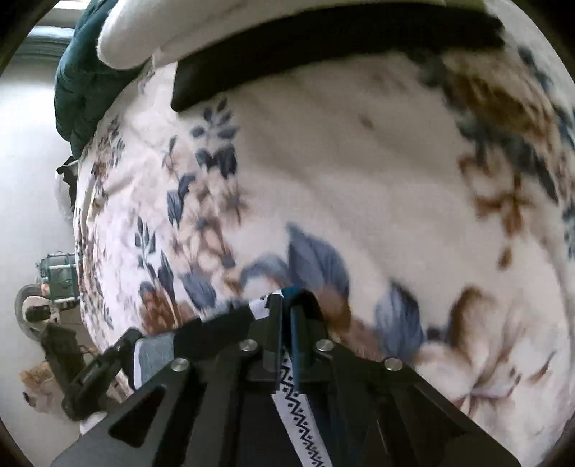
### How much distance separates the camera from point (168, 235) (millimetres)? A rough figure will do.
163 mm

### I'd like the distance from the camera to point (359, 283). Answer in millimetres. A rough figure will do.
102 mm

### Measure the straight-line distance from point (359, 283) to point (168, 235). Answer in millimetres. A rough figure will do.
147 mm

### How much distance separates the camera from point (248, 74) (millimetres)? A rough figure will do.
117 mm

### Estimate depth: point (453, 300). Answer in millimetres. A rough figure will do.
81 mm

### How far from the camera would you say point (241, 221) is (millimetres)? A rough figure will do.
130 mm

